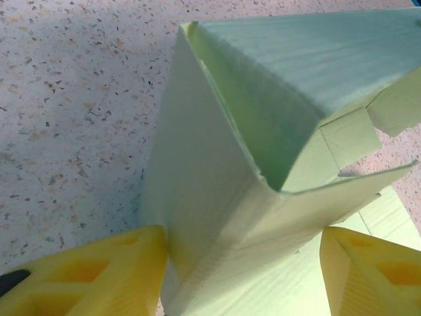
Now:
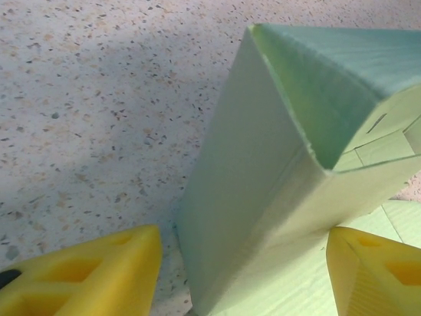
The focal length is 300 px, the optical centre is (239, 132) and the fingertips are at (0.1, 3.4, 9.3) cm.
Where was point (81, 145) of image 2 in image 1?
[7, 120]
